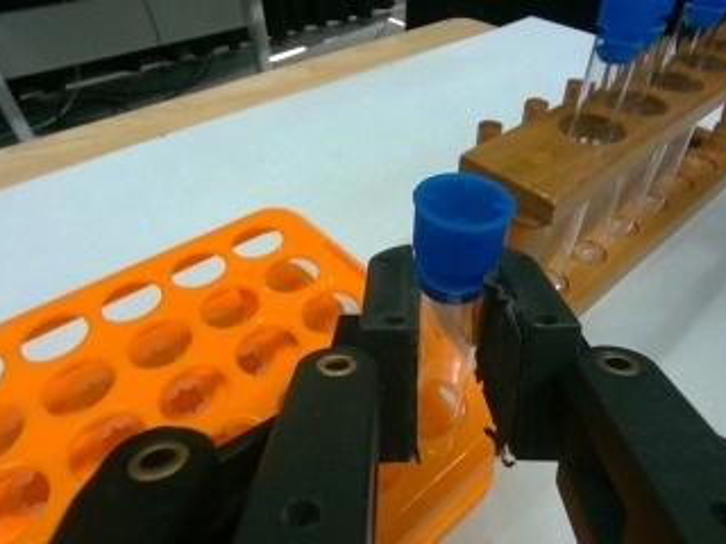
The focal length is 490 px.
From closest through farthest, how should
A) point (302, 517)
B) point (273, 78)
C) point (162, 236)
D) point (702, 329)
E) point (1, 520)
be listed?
point (302, 517), point (1, 520), point (702, 329), point (162, 236), point (273, 78)

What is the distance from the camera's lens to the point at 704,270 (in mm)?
227

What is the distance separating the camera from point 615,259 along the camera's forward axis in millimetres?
215

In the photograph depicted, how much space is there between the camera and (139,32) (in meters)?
1.484

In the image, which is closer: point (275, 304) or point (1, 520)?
point (1, 520)

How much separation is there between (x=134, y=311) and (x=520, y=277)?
0.454 ft

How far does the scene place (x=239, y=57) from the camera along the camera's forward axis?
2069 mm

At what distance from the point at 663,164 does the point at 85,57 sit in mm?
1635

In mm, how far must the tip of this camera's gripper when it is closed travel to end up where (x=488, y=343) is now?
28

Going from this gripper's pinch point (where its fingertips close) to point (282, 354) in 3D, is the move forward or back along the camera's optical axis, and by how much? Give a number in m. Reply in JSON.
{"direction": "forward", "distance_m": 0.033}

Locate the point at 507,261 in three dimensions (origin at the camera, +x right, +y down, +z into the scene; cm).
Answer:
(2.7, -0.2, 9.1)

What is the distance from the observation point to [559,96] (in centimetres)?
37.1

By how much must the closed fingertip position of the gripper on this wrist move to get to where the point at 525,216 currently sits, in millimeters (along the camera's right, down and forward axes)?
(28, -24, 26)

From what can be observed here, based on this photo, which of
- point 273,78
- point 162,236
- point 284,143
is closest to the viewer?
point 162,236

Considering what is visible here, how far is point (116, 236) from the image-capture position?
0.863 ft

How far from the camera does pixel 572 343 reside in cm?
7.2

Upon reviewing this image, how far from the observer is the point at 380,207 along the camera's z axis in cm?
27.4

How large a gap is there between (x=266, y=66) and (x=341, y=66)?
1357 millimetres

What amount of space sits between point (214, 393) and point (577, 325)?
10.3cm

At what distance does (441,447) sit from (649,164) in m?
0.159

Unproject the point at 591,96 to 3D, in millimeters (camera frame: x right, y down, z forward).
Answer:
(76, -58, 157)

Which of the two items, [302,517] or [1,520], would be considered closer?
[302,517]

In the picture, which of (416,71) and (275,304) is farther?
(416,71)

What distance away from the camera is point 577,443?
70mm

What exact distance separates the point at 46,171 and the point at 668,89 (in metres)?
0.371

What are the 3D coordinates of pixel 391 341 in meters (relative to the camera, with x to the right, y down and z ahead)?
(0.004, 0.010, 0.074)

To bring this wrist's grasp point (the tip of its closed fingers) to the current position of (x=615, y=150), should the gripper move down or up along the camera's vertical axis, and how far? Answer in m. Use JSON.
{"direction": "up", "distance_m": 0.046}
